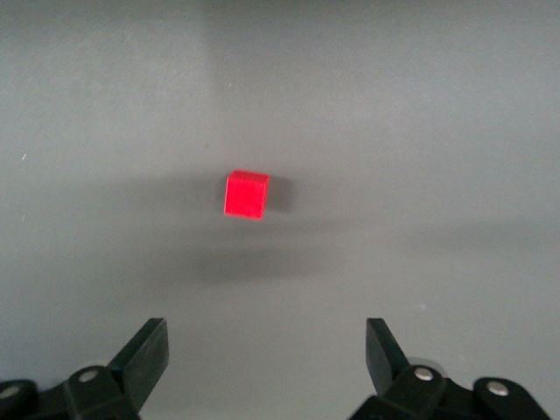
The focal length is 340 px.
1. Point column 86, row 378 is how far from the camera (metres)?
0.103
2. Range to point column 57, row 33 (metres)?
0.308
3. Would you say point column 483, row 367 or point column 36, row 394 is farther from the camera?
point column 483, row 367
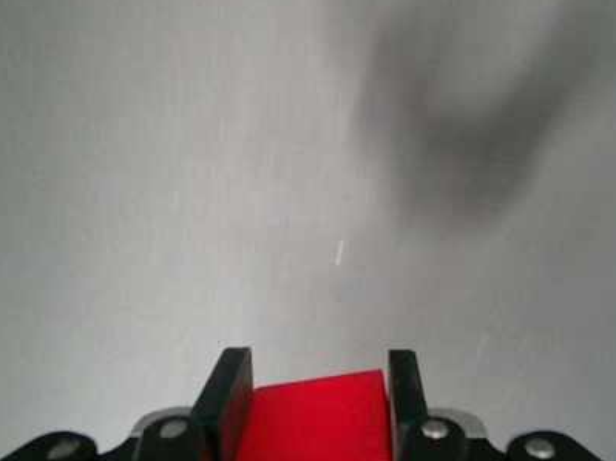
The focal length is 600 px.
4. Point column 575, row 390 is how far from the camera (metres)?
0.240
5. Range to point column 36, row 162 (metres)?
0.223
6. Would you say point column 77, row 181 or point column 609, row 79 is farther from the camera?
point column 77, row 181
